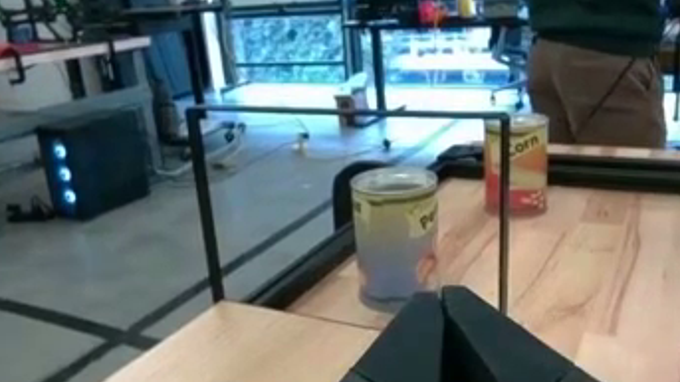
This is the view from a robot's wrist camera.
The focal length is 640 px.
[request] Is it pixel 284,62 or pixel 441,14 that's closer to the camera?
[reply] pixel 441,14
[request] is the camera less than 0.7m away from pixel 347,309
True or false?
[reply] true
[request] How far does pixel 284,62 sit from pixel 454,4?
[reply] approximately 1.49m
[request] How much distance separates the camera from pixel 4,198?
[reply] approximately 3.60m
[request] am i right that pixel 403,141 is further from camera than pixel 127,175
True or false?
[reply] true
